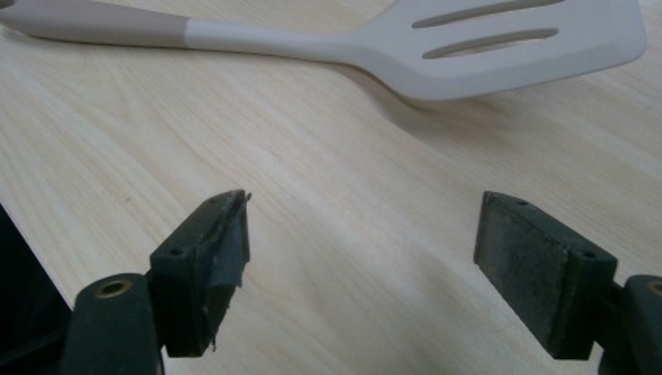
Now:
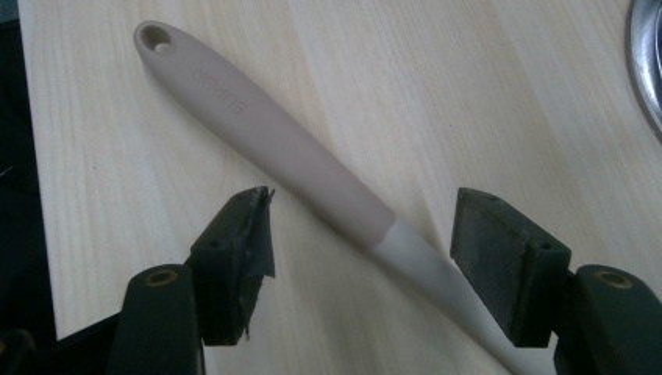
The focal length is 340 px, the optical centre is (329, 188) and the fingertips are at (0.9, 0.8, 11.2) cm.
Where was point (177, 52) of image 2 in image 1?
[18, 1]
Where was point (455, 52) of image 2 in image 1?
out of view
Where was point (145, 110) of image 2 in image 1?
[17, 54]
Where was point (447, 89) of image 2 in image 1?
out of view
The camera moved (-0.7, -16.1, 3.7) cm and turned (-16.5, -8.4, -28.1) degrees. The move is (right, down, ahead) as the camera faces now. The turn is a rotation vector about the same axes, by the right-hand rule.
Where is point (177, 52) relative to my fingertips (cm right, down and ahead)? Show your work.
Same point in image 1: (18, 1)
Lens distortion: small
With the camera's turn undone = (18, 1) rotated by (16.5, 8.4, 28.1) degrees = (189, -272)
Disparity in y = -272 − 52 = -324 px
Pixels from centre = -272 − 188 = -460 px
Depth = (focal length × move down − pixels from centre × move ahead) / disparity = (340 × (-16.1) − (-460) × 3.7) / (-324) = (-5474 − (-1702)) / (-324) = -3772 / (-324) = 11.6 cm
Right of the camera = (x − centre x) × depth / focal length = (177 − 329) × 11.6 / 340 = -5.2 cm
Down from the camera = (y − centre y) × depth / focal length = (52 − 188) × 11.6 / 340 = -4.6 cm
Offset = (right, down, depth) − fingertips = (-5.2, -4.6, 11.6) − (0.9, 0.8, 11.2) = (-6.1, -5.4, 0.4) cm
Would the fingertips close on that exact spot? no
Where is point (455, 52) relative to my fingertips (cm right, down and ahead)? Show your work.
Same point in image 1: out of view, so can't triangulate
Estimated depth ≈ 13.2 cm
Right of the camera = (x − centre x) × depth / focal length = (455 − 329) × 13.2 / 340 = 4.9 cm
Down from the camera = (y − centre y) × depth / focal length = (52 − 188) × 13.2 / 340 = -5.3 cm
Offset = (right, down, depth) − fingertips = (4.9, -5.3, 13.2) − (0.9, 0.8, 11.2) = (4.0, -6.1, 2.0) cm
Would the fingertips close on that exact spot? no
